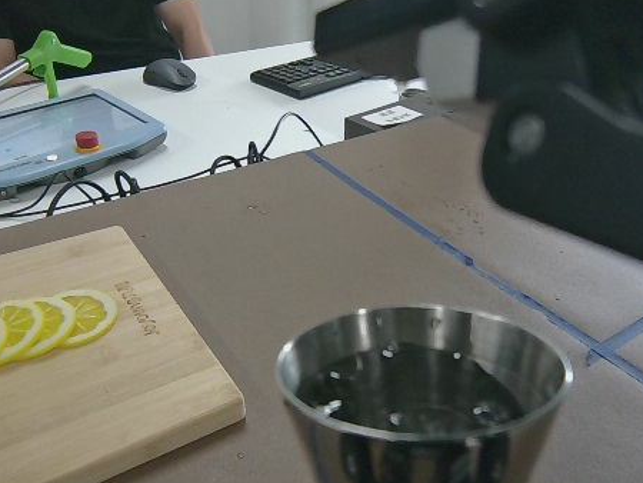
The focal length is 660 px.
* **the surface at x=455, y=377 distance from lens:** 13.4 centimeters
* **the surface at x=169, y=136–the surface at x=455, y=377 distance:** 95.2 centimeters
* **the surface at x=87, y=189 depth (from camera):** 87.0 centimeters
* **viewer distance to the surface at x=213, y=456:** 38.8 centimeters
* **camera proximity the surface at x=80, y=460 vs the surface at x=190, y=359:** the surface at x=80, y=460
